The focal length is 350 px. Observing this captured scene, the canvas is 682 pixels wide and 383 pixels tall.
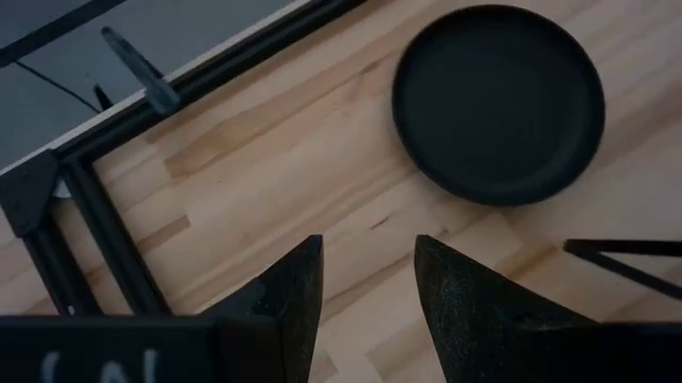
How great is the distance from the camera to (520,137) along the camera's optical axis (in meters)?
0.33

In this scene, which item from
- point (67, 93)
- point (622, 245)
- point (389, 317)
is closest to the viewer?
point (622, 245)

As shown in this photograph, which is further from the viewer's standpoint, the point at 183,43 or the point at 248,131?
the point at 183,43

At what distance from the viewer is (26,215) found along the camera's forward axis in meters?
0.31

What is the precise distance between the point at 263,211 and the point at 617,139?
354 mm

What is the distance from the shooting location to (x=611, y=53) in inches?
13.82

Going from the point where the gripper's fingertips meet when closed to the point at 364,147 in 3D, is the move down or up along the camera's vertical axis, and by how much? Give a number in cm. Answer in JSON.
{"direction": "up", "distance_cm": 6.6}

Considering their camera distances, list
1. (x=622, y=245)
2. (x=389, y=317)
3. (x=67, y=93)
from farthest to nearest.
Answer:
(x=67, y=93), (x=389, y=317), (x=622, y=245)

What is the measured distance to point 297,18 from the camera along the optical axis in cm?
34.5

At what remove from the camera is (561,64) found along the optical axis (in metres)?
0.34

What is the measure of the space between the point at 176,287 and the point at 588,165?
1.290 ft

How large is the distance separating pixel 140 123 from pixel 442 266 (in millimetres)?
344

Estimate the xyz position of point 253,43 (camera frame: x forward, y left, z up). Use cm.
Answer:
(33.9, 8.9, 15.0)

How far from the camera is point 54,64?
126.9 cm

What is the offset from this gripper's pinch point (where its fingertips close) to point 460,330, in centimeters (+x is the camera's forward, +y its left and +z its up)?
(-3.4, -1.6, -1.1)

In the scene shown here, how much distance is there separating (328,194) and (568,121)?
241mm

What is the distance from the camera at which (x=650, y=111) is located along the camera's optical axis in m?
0.34

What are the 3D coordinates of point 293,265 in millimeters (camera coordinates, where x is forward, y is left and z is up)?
(82, 12, -17)

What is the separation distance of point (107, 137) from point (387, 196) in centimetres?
27.4

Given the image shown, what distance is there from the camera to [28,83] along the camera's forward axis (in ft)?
4.13

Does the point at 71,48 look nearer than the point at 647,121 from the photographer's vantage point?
No

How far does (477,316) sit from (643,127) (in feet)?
1.29

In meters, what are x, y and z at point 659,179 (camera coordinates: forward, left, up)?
(0.331, -0.307, 0.015)

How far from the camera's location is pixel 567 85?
33.3 cm

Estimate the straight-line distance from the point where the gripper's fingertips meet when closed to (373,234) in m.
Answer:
0.22

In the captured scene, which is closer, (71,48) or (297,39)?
(297,39)

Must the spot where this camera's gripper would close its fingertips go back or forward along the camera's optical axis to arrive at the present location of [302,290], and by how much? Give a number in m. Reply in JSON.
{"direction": "back", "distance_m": 0.038}
